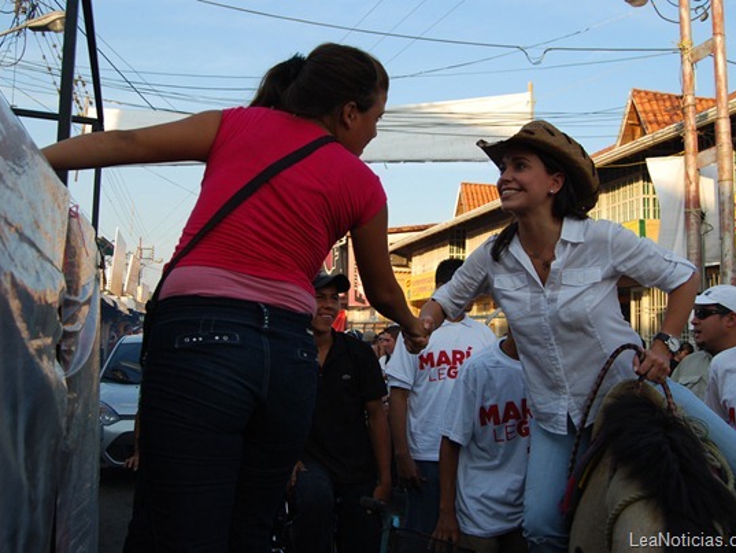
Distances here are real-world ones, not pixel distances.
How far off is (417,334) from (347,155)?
976 millimetres

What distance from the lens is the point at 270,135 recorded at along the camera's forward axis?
7.08 feet

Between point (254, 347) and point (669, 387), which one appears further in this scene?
point (669, 387)

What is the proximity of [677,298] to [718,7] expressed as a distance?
504 inches

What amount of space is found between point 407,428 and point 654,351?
128 inches

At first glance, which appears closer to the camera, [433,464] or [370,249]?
[370,249]

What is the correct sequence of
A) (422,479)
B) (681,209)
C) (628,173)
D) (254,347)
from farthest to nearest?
(628,173) > (681,209) > (422,479) > (254,347)

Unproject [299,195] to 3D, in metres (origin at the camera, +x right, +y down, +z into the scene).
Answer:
(-0.18, -0.21, 2.09)

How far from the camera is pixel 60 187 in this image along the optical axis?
6.79 feet

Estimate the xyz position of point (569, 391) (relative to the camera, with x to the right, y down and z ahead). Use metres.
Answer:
(0.79, 0.45, 3.18)

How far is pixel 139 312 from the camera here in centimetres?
4295

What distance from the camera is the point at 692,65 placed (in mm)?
14634

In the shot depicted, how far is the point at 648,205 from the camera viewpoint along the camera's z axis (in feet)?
60.8

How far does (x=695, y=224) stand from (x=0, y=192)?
14227 millimetres

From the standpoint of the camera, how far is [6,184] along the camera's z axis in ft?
5.06

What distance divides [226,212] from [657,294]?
1622 cm

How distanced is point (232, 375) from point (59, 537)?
0.66m

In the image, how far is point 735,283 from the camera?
13189mm

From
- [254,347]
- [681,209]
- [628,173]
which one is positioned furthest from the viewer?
[628,173]

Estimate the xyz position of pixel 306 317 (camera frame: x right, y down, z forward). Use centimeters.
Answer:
(-16, 11, 216)

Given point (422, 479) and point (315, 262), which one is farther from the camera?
point (422, 479)

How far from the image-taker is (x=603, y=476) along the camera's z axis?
8.47 feet

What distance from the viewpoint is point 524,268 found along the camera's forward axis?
337cm
